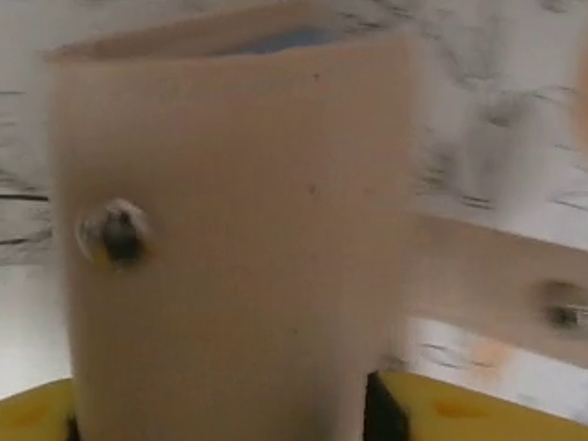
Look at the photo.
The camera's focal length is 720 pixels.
> Depth of pixel [61, 350] from the viewer? Give it in centimeters. Format: JSON
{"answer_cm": 12.6}
> Say the depth of pixel [320, 260]. Give it in centimeters. Format: JSON
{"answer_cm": 8.5}
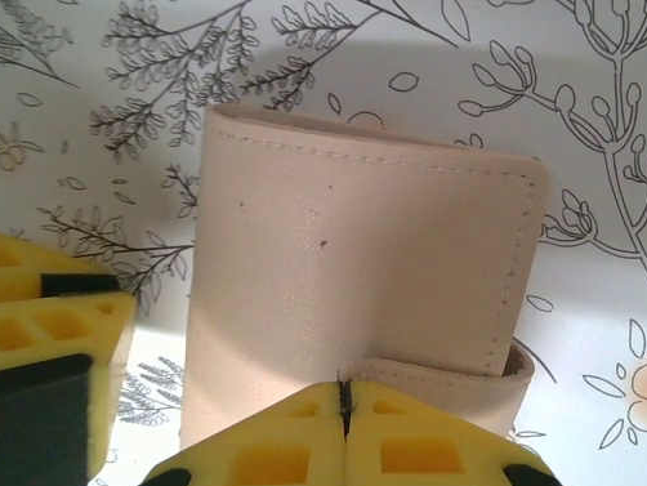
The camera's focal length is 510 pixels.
> Depth of pixel [508, 411] from the viewer? Give it in centimeters. Format: JSON
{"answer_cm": 10.4}
> Say the depth of pixel [469, 209]. Give it in centimeters. Format: JSON
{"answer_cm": 8.7}
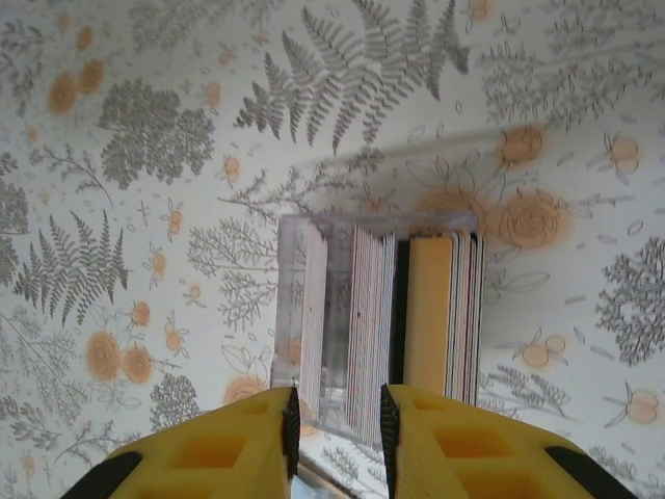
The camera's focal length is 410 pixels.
> Depth of pixel [99, 457] from the viewer? Give it in centimeters. Format: JSON
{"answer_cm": 32.8}
> Say the depth of pixel [321, 109]. Give it in centimeters. Format: JSON
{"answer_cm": 25.6}
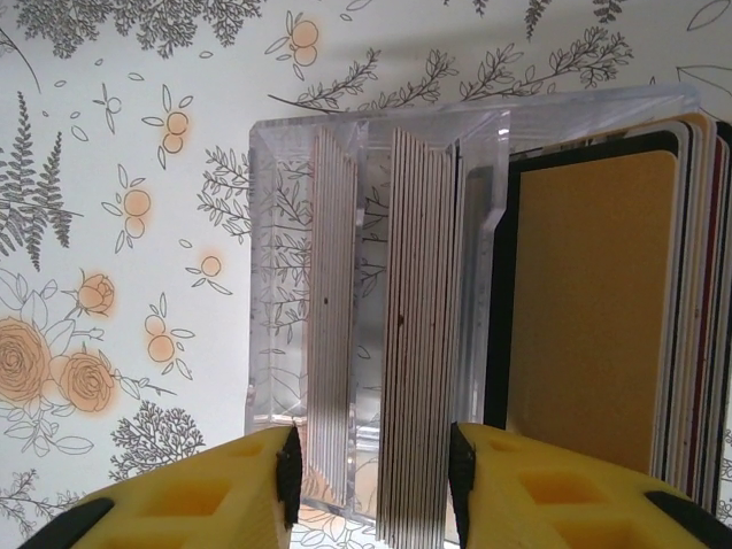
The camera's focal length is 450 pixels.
> Depth of pixel [537, 74] from the viewer? Give it in centimeters. Format: JSON
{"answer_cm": 14.5}
> Say the depth of pixel [334, 37]. Give it in centimeters. Format: JSON
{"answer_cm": 16.1}
